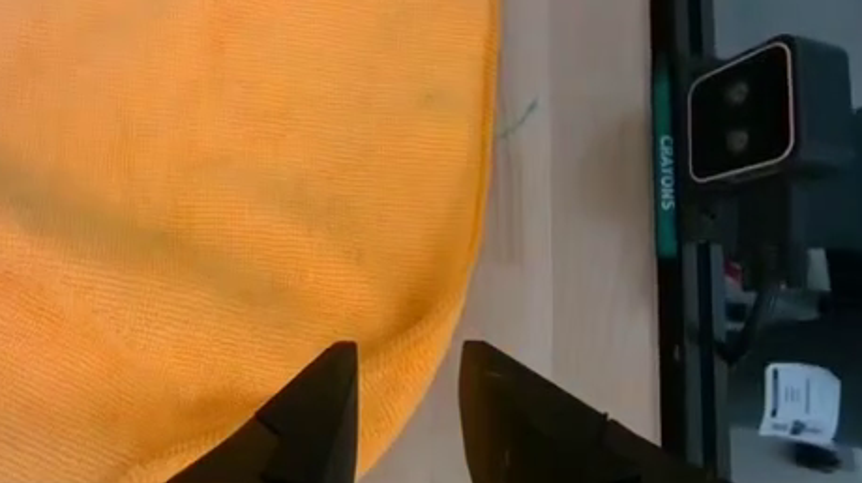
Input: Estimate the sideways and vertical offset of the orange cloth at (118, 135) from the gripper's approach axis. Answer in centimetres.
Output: Left 9.3 centimetres, then up 2.8 centimetres
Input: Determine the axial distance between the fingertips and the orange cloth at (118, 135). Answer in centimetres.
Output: 12.0 centimetres
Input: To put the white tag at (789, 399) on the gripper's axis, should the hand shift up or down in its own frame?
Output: Down
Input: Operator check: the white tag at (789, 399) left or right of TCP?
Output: Right
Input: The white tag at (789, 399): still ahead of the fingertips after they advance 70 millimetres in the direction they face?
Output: Yes
